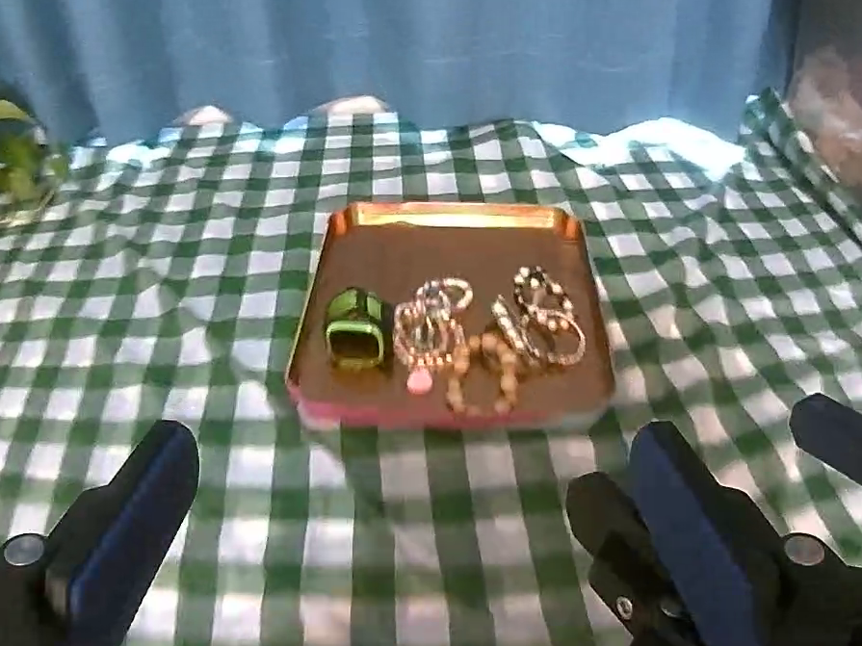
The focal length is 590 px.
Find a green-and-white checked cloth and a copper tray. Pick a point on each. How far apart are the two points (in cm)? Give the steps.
Green-and-white checked cloth: pixel (347, 580), depth ≈ 32.9 cm
Copper tray: pixel (384, 249), depth ≈ 57.2 cm
Difference in the image plane ≈ 21.0 cm
Depth difference = 57.2 - 32.9 = 24.3 cm
Total distance = √(difference in the image plane² + depth difference²) = √(21.0² + 24.3²) = 32.1 cm
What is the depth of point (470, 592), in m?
0.321
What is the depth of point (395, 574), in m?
0.332
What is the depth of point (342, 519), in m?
0.362
